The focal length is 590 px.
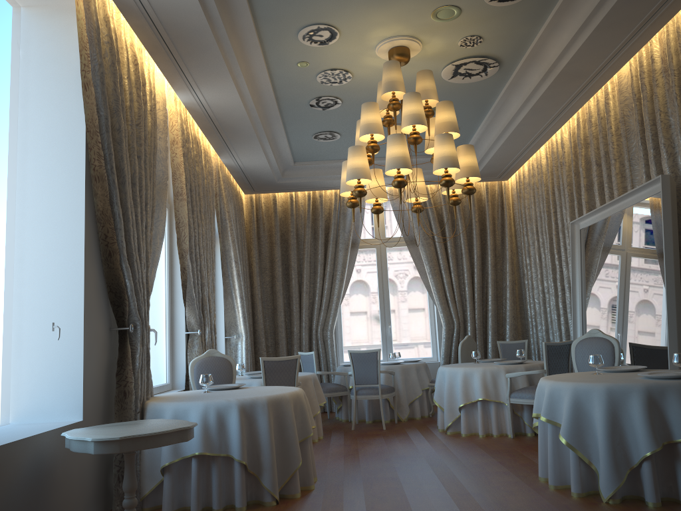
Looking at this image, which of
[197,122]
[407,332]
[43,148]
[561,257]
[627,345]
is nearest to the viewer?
[43,148]

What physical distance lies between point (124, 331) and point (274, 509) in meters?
1.91

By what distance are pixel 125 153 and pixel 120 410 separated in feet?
6.90

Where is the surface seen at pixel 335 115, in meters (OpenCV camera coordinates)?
(-0.07, -1.93, 8.13)

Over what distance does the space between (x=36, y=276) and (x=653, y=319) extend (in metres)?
5.51

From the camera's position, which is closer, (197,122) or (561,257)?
(197,122)

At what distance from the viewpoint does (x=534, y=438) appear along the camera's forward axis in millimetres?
6899

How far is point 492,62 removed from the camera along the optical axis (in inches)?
265

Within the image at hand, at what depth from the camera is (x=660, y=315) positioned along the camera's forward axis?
560 cm

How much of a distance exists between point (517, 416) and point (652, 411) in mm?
3175

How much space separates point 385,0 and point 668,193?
3.18m

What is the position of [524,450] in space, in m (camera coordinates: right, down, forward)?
(1.94, 2.06, 6.24)

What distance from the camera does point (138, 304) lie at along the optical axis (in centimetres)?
497

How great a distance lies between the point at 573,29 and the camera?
19.2ft

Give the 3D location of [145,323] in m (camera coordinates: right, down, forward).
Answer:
(-1.68, 0.59, 5.09)

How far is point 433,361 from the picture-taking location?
11.0m

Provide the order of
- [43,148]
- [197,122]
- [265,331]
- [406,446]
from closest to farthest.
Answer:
[43,148] → [406,446] → [197,122] → [265,331]

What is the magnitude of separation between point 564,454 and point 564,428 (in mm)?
333

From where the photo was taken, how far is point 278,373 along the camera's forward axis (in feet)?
21.8

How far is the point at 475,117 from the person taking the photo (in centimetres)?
849

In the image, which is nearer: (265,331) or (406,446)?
(406,446)

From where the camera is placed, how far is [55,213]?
4.54m

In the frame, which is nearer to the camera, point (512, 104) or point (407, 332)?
point (512, 104)
